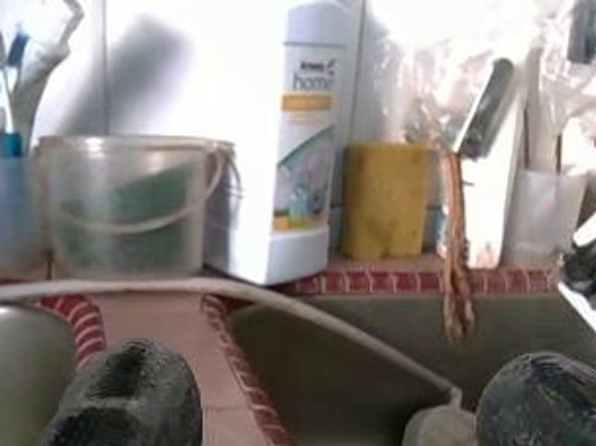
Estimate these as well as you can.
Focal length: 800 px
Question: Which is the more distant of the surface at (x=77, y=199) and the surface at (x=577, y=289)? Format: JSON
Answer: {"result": "surface at (x=77, y=199)"}

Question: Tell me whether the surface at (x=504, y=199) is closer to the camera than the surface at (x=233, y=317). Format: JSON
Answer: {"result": false}

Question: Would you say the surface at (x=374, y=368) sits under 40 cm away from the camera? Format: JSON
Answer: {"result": false}

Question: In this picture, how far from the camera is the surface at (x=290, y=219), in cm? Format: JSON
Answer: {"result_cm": 55.2}

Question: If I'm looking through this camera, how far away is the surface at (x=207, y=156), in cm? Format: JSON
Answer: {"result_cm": 53.2}

